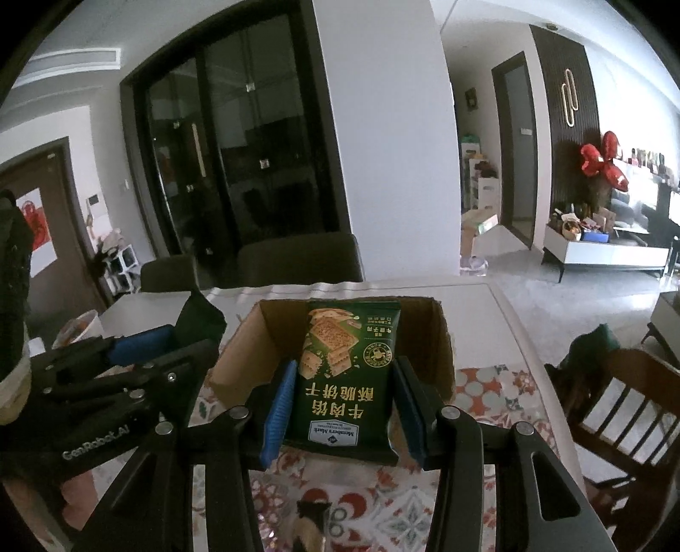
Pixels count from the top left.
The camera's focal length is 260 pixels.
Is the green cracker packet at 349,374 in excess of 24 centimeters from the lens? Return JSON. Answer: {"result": false}
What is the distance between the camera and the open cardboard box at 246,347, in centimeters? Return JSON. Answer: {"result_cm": 29.8}
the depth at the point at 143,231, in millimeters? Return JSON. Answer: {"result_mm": 1553}
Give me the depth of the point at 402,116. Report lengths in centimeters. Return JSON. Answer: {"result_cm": 101.3}
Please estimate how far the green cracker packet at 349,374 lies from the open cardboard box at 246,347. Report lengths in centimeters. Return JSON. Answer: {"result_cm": 22.5}
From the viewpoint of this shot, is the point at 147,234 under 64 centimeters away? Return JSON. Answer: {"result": false}
